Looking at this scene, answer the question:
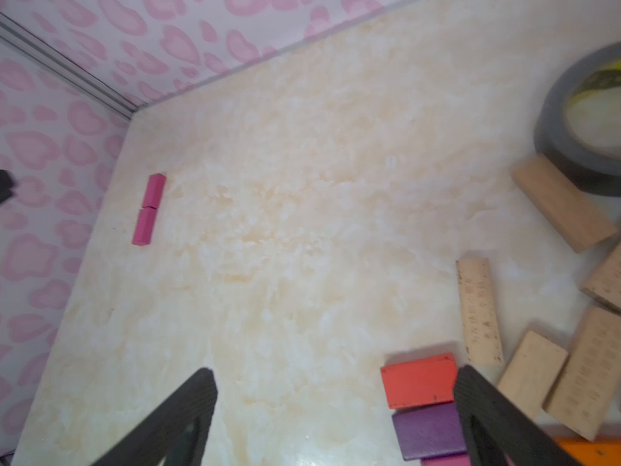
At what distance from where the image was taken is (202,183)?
1.485 ft

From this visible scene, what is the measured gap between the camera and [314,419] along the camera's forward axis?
0.833 feet

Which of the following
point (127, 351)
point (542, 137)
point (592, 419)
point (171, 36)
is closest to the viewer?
point (592, 419)

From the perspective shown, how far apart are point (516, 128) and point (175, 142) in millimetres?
555

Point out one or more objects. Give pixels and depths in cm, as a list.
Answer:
- red block (418, 381): 20.5 cm
- wooden block (562, 201): 18.7 cm

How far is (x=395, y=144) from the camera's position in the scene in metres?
0.289

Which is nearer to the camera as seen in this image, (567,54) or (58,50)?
(567,54)

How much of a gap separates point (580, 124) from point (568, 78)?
1.61 inches

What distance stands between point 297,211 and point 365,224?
0.093m

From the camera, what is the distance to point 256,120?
0.428 meters

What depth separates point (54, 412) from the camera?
1.569 feet

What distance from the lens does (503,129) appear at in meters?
0.235

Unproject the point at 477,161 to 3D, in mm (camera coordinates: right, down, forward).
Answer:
(162, -64, 239)

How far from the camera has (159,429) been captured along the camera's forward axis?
0.070 m

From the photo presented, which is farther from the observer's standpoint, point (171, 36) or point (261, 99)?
point (171, 36)

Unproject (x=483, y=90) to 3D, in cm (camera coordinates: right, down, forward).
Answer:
(17.8, -13.6, 25.5)

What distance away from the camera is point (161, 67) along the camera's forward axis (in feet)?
1.902

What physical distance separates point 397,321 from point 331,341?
0.070 m
